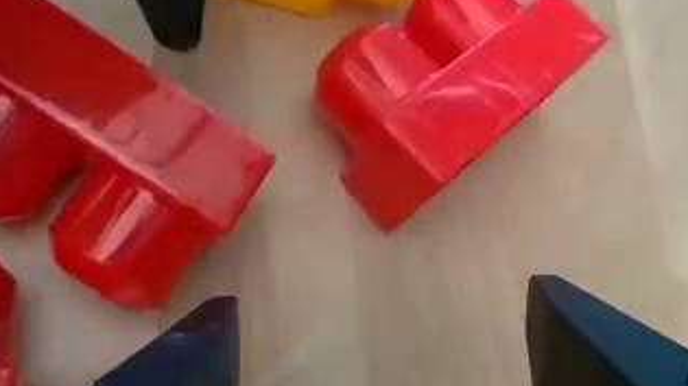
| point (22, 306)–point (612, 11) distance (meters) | 0.18 |
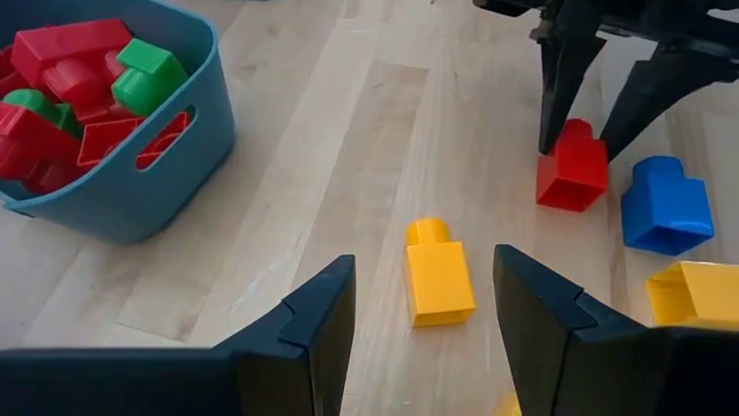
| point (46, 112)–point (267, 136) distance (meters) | 0.15 |
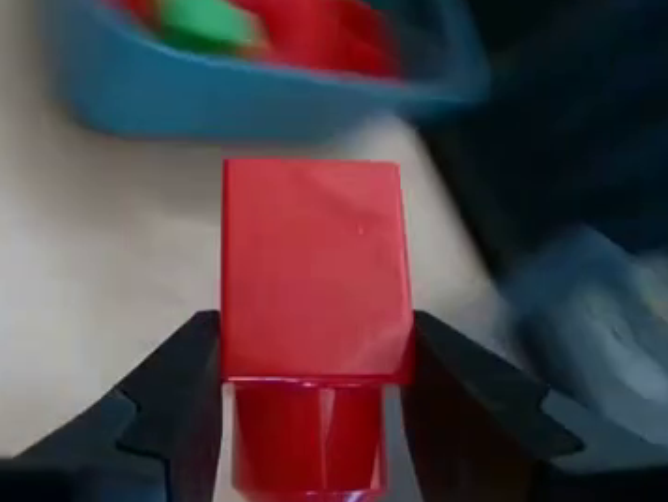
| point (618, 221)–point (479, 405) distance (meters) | 1.51 |
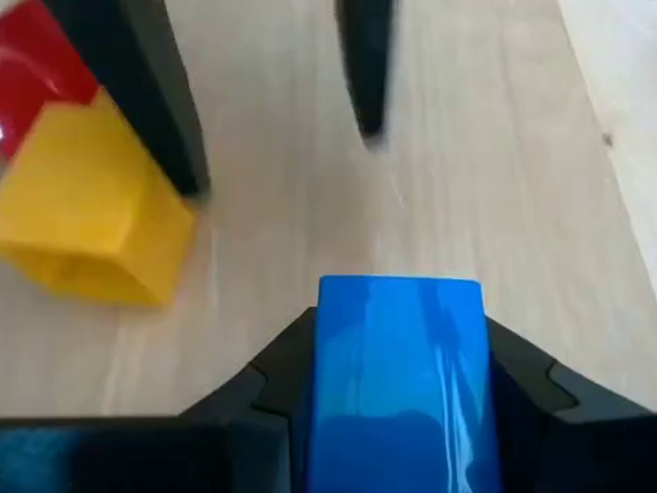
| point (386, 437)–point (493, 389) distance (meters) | 0.02 |
